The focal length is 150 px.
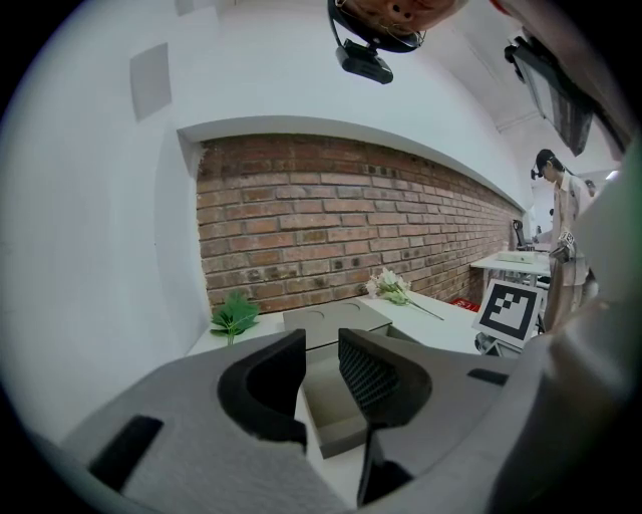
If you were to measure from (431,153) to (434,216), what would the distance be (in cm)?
36.0

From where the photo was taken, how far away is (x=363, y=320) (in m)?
0.340

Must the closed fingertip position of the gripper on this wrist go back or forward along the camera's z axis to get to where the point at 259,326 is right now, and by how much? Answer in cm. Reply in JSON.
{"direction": "forward", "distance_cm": 32.5}

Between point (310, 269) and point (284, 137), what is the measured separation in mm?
556

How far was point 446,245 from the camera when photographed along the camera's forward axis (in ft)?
2.627

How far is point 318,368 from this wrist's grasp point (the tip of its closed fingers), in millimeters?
225

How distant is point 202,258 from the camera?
1.518ft

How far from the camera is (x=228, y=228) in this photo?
486 millimetres

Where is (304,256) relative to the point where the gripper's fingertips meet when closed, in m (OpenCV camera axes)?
(-0.071, -0.053, 0.455)

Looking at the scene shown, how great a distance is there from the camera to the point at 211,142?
1.444ft

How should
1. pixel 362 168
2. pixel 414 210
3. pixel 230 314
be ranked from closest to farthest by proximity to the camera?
1. pixel 230 314
2. pixel 362 168
3. pixel 414 210

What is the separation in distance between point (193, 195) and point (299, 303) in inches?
22.53

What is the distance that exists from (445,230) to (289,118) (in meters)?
1.025

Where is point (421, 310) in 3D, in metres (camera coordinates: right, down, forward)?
(0.324, 0.176, 0.420)

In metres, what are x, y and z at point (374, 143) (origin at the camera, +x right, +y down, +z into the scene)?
(0.243, -0.516, 0.573)

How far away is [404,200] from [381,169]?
0.196m

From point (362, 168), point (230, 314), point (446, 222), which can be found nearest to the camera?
point (230, 314)

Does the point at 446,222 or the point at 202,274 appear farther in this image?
the point at 446,222

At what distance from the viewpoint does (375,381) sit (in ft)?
0.199

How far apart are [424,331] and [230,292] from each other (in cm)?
62.2

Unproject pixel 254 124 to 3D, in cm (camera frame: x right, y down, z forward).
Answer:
(-22.5, -44.4, 39.0)

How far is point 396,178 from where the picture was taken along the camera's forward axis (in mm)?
675

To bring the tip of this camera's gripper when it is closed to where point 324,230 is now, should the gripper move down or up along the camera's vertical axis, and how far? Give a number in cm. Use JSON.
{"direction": "up", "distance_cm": 15.5}

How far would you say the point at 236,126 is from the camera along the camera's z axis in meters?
0.376

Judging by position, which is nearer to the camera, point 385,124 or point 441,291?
point 385,124

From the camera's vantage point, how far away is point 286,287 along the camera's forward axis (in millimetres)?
550

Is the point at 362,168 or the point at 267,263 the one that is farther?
the point at 362,168
